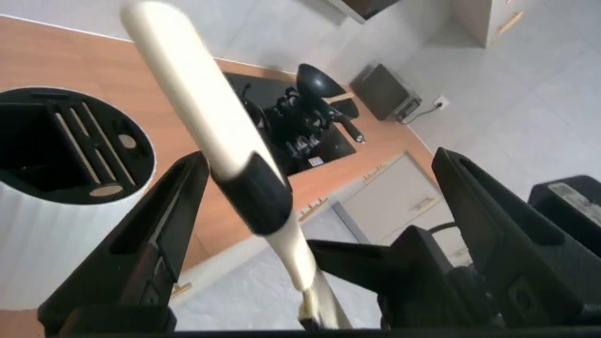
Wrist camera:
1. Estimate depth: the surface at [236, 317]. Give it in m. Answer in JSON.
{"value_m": 1.388}
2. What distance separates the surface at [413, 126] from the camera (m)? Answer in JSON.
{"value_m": 2.023}
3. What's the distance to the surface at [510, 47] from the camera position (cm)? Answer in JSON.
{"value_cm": 184.9}
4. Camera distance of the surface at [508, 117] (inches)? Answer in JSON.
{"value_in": 76.1}
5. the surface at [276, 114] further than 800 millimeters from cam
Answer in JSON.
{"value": true}
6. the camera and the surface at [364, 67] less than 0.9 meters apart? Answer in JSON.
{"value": false}
